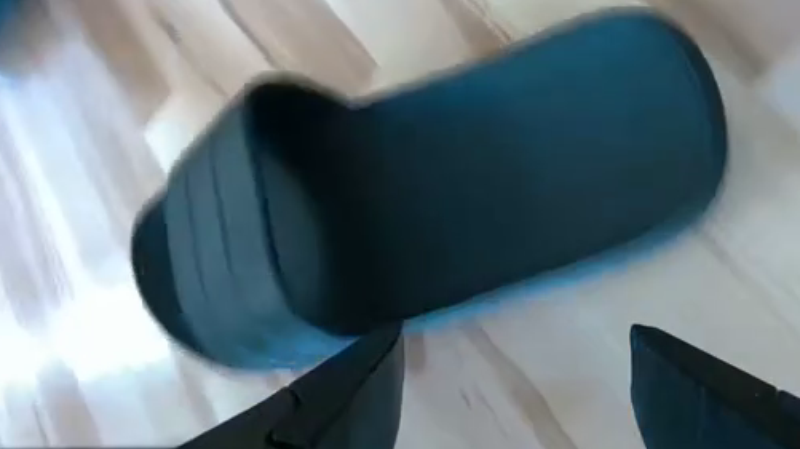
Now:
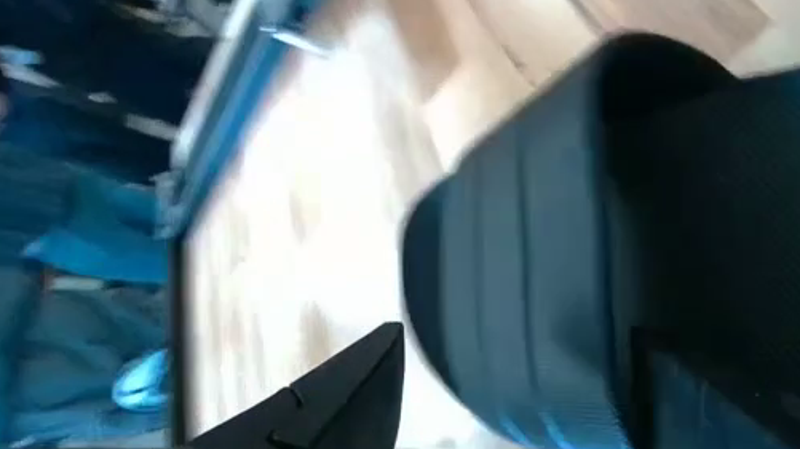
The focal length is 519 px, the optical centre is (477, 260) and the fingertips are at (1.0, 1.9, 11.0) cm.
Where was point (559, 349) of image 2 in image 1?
[258, 277]
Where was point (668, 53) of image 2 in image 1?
[293, 95]
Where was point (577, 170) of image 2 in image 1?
[247, 176]
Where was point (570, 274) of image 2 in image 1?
[251, 240]
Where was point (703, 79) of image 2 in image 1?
[324, 107]
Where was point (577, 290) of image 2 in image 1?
[255, 250]
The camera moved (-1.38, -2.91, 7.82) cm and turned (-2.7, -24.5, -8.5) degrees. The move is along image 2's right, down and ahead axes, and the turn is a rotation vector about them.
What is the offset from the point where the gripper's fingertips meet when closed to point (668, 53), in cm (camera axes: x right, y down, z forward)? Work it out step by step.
In image 1: (293, 95)
Lens distortion: small
Without the rotation = (293, 95) rotated by (2.7, 24.5, 8.5) degrees = (548, 67)
Disparity in x = 548 - 668 = -120 px
Pixels from centre = 548 - 477 = 71 px
Depth = (focal length · move right - pixels from centre · move ahead) / disparity = (519 · (-1.38) - 71 · 7.82) / (-120) = (-716.22 - 555.22) / (-120) = -1271.44 / (-120) = 10.6 cm
Right of the camera = (x - centre x) · depth / focal length = (668 - 477) · 10.6 / 519 = 3.9 cm
Down from the camera = (y - centre y) · depth / focal length = (53 - 260) · 10.6 / 519 = -4.2 cm
From the fingertips = (right, down, depth) - fingertips = (3.9, -4.2, 10.6) - (1.0, 1.9, 11.0) = (2.9, -6.1, -0.4) cm
Between the fingers? no
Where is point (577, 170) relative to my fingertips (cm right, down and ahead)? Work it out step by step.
In image 1: (247, 176)
Lens distortion: small
Without the rotation = (247, 176) rotated by (2.7, 24.5, 8.5) degrees = (496, 143)
Disparity in x = 496 - 577 = -81 px
Pixels from centre = 496 - 477 = 19 px
Depth = (focal length · move right - pixels from centre · move ahead) / disparity = (519 · (-1.38) - 19 · 7.82) / (-81) = (-716.22 - 148.58) / (-81) = -864.8 / (-81) = 10.7 cm
Right of the camera = (x - centre x) · depth / focal length = (577 - 477) · 10.7 / 519 = 2.1 cm
Down from the camera = (y - centre y) · depth / focal length = (170 - 260) · 10.7 / 519 = -1.9 cm
From the fingertips = (right, down, depth) - fingertips = (2.1, -1.9, 10.7) - (1.0, 1.9, 11.0) = (1.1, -3.8, -0.3) cm
Between the fingers? no
